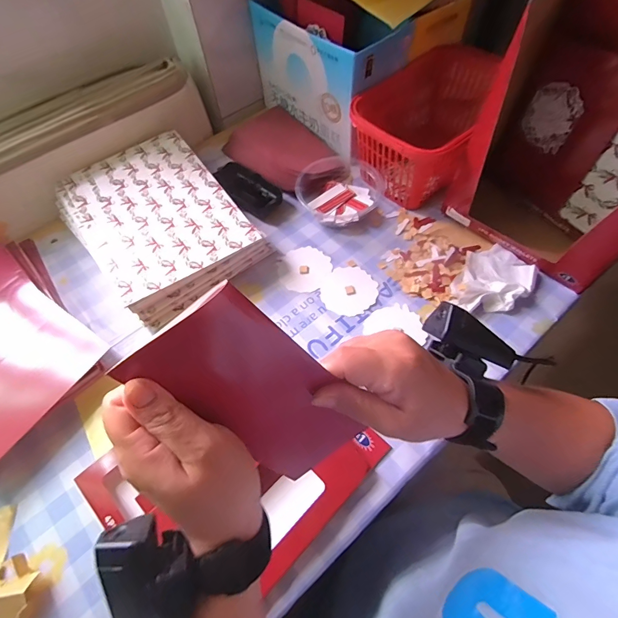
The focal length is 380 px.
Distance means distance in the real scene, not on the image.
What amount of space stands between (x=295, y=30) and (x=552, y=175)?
37.6cm

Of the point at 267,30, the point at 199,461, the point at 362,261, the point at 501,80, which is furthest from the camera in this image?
the point at 267,30

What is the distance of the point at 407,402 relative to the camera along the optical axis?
240 millimetres

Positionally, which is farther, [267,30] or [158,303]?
[267,30]

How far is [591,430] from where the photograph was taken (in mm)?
303

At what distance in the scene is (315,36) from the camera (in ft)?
1.567

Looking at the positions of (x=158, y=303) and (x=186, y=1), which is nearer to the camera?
(x=158, y=303)

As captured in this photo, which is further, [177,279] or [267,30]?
[267,30]

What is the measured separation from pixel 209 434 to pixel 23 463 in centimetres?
30.1

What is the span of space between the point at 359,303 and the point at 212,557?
12.12 inches

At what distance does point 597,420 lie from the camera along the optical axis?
0.310 meters

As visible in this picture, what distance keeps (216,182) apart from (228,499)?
41.1 centimetres

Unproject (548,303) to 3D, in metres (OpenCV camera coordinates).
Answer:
(0.284, -0.007, 0.446)

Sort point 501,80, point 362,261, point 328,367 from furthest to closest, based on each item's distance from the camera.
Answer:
1. point 362,261
2. point 501,80
3. point 328,367

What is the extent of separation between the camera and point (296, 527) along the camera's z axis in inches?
13.03

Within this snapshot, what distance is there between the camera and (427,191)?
516mm

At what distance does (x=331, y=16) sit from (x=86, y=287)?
46.3cm

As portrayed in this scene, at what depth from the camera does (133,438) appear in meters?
0.201

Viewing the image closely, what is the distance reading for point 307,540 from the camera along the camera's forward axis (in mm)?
332

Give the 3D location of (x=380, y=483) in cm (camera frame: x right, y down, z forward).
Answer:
(6.8, 16.5, 35.7)

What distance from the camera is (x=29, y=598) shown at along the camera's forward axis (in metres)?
0.317

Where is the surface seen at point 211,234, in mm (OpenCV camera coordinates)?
(-119, -91, 460)

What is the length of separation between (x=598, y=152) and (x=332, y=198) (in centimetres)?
30.7
